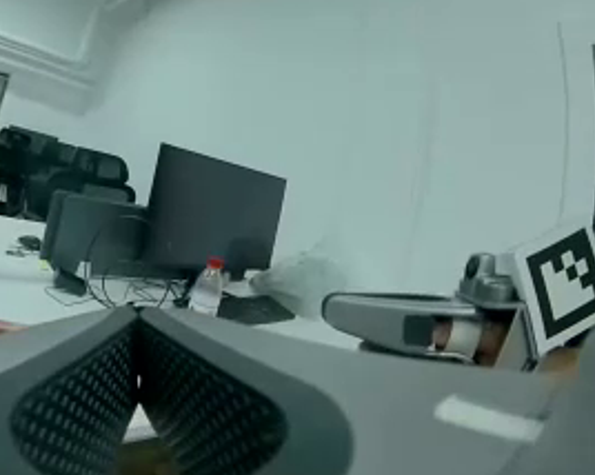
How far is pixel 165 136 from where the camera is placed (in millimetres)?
2215

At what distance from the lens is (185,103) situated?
2.13m

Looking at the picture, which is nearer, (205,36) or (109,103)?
(205,36)

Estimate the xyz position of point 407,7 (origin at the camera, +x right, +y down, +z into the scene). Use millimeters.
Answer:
(561, -928, 1342)

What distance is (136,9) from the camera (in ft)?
8.93

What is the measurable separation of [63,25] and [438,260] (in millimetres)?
3791

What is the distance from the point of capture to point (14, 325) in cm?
50.9

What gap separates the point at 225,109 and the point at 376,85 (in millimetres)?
915

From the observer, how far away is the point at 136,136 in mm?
2446

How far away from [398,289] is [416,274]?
0.09 meters

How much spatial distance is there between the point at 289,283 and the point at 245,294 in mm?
173

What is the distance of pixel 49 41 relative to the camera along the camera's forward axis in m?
2.35

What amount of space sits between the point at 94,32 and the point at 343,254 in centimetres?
326.9

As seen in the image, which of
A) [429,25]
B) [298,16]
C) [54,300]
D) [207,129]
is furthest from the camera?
[207,129]

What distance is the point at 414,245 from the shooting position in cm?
134.0

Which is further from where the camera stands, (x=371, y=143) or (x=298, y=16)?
(x=298, y=16)

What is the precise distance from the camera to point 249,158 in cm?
178.9

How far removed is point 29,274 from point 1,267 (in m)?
0.08

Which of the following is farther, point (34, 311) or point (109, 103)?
point (109, 103)

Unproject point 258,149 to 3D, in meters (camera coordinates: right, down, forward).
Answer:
(-0.186, -0.455, 1.765)

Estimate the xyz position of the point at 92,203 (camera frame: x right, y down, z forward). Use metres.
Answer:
(-0.556, -0.075, 0.813)

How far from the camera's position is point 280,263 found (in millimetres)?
1333

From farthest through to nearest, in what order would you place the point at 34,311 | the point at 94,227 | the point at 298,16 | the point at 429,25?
the point at 298,16
the point at 429,25
the point at 94,227
the point at 34,311
